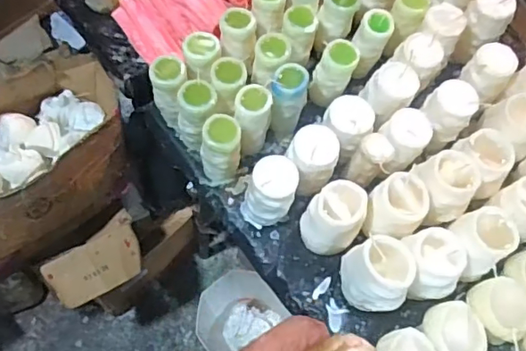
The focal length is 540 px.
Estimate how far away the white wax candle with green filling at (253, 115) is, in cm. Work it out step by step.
Edges: (256, 84), (246, 156)
Actual span: about 10.3 cm
Span in pixels = sqrt((256 - 246)^2 + (156 - 84)^2) = 73 px
Depth = focal length * actual span / span in pixels = 540 * 10.3 / 73 = 76.2 cm
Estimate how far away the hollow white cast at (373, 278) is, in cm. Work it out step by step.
Edges: (339, 272), (416, 272)
Actual span: about 9.5 cm
Span in pixels = 416 - 339 = 77 px
Depth = focal length * actual span / span in pixels = 540 * 9.5 / 77 = 66.6 cm
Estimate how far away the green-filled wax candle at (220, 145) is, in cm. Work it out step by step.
Edges: (220, 113), (220, 185)
Actual span: about 9.9 cm
Span in pixels = 185 - 113 = 72 px
Depth = focal length * actual span / span in pixels = 540 * 9.9 / 72 = 74.2 cm
